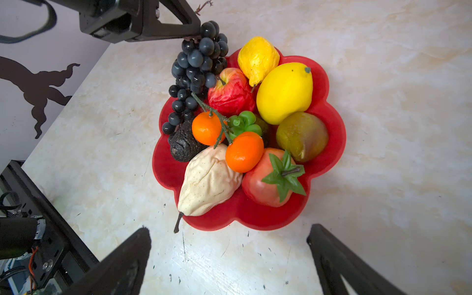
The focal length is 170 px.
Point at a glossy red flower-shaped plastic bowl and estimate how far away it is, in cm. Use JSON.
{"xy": [259, 217], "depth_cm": 17.6}
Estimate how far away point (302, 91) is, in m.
0.181
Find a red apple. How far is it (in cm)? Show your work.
Position in the image: (230, 96)
Endpoints: (207, 97), (250, 87)
Span in the image = √((250 − 207)² + (97 − 87)²) = 44 px
Real span ≈ 6.2 cm
Depth = focal length × real span / span in the image = 170 × 6.2 / 44 = 24.0 cm
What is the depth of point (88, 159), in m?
0.372
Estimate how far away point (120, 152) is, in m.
0.347
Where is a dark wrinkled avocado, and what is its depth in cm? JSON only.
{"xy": [185, 146], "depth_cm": 21.5}
